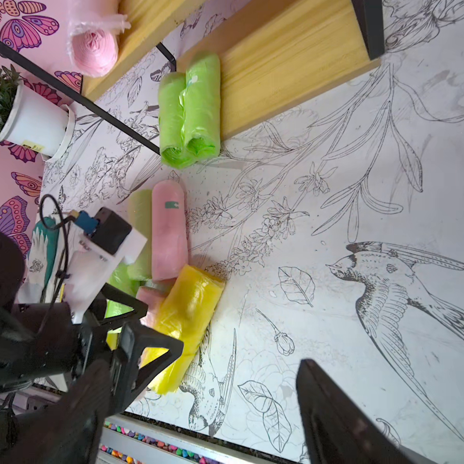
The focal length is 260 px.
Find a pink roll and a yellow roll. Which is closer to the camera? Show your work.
Pink roll: pixel (168, 195), depth ≈ 37.9 cm
Yellow roll: pixel (186, 310), depth ≈ 31.2 cm
Compare the depths: 31.2 < 37.9
Answer: yellow roll
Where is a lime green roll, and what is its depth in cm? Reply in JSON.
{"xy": [176, 160], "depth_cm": 40.1}
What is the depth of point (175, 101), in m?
0.384
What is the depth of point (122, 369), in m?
0.211
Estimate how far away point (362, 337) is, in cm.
23.8
